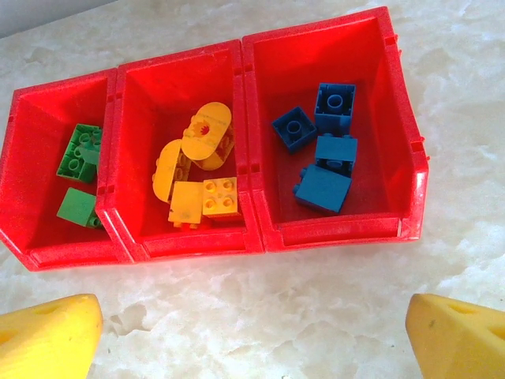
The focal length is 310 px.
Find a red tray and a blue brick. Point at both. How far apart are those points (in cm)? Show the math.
Red tray: at (143, 102), depth: about 30.7 cm
Blue brick: at (295, 128), depth: about 29.8 cm
Difference across the image: about 15.2 cm
Depth difference = 30.7 - 29.8 = 0.9 cm
Straight-line distance = sqrt(difference across the image^2 + depth difference^2) = sqrt(15.2^2 + 0.9^2) = 15.2 cm
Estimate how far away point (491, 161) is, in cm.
26.7
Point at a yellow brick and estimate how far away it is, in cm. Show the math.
Pixel: (219, 191)
Opposite edges: (218, 179), (221, 216)
Size in pixels = sqrt((221 - 218)^2 + (216 - 179)^2) = 37 px
Actual size: about 3.3 cm
Distance from the camera = focal length * actual size / size in pixels = 310 * 3.3 / 37 = 27.6 cm
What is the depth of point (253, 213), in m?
0.236
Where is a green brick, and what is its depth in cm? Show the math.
Pixel: (76, 209)
Opposite edges: (77, 224), (88, 193)
Size in pixels = sqrt((88 - 77)^2 + (224 - 193)^2) = 33 px
Actual size: about 3.2 cm
Distance from the camera = focal length * actual size / size in pixels = 310 * 3.2 / 33 = 30.1 cm
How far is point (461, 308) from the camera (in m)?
0.080
